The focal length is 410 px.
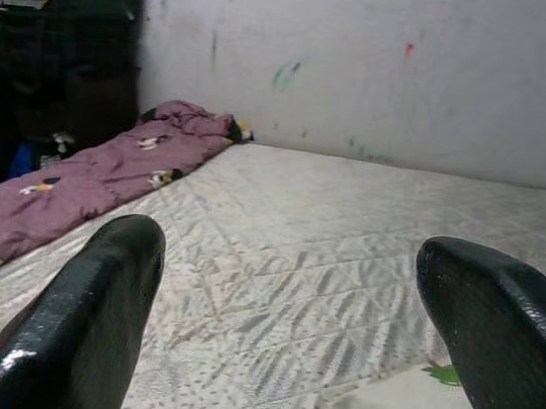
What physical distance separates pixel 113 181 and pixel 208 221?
0.35m

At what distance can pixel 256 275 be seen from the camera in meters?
0.81

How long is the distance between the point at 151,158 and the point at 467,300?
4.480ft

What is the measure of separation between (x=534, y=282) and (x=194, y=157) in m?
1.37

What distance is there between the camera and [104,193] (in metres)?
1.10

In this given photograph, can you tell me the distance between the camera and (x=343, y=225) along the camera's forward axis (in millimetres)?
1030

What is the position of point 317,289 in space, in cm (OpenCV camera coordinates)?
(8.5, 16.2, 78.0)

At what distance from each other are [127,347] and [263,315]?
64.4 centimetres

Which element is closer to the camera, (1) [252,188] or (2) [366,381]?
(2) [366,381]

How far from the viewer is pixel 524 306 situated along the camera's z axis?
67 millimetres

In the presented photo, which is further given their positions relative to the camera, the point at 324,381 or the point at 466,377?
the point at 324,381

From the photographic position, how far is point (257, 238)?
94.7 centimetres

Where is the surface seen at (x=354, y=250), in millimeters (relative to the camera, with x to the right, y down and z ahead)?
(181, 104, 917)

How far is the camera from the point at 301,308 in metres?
0.73

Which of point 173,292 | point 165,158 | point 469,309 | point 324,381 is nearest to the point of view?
point 469,309

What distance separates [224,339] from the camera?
648mm

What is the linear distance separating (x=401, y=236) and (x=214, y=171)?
25.50 inches

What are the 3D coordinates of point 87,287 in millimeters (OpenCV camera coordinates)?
(-30, 14, 66)

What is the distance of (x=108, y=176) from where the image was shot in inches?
47.43

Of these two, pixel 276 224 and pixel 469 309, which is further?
pixel 276 224

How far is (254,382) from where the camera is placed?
1.880 ft

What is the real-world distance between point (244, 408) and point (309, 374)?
111 millimetres

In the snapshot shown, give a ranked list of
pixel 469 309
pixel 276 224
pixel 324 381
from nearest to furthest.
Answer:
pixel 469 309 → pixel 324 381 → pixel 276 224
